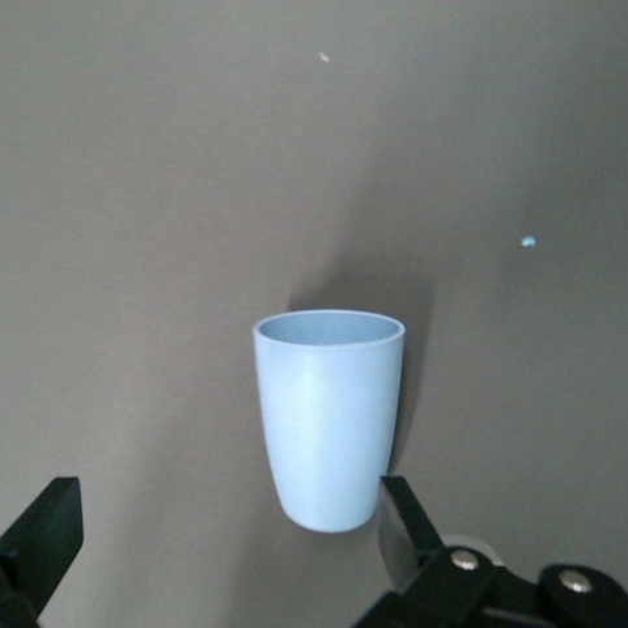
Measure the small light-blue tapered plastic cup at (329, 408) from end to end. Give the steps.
Real size ≈ 12.7 cm
Edges: (329, 310), (329, 531)
Size in the image = 531 − 310 = 221 px
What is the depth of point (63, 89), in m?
0.311
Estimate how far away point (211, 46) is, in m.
0.296
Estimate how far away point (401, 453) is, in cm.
31.0
